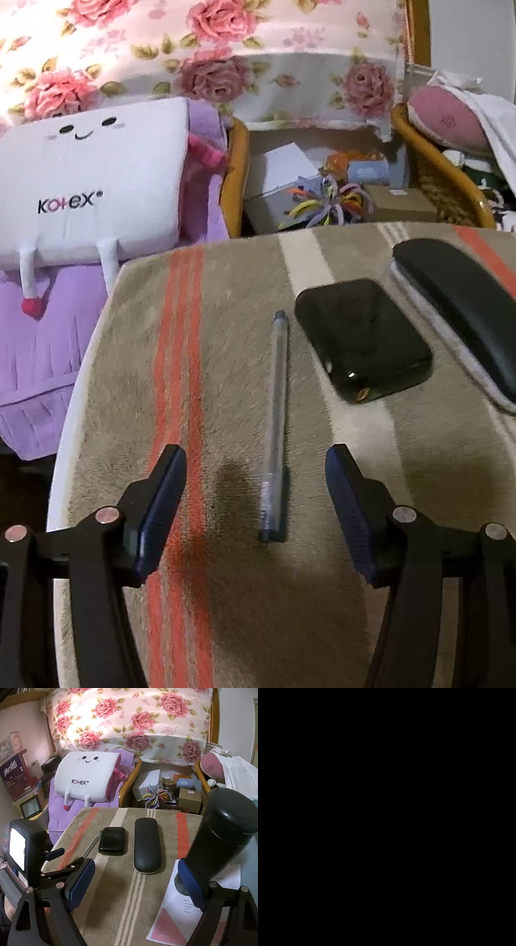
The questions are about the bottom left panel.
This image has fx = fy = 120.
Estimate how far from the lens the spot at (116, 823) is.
37.1 cm
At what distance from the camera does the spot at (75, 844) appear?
31.9 cm
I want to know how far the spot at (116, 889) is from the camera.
22.3 cm
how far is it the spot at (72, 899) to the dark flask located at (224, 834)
13.0 cm
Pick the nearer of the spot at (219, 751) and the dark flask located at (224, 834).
the dark flask located at (224, 834)
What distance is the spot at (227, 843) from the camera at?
8.4 cm
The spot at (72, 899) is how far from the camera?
6.0 cm
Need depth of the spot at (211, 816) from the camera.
9.2 cm
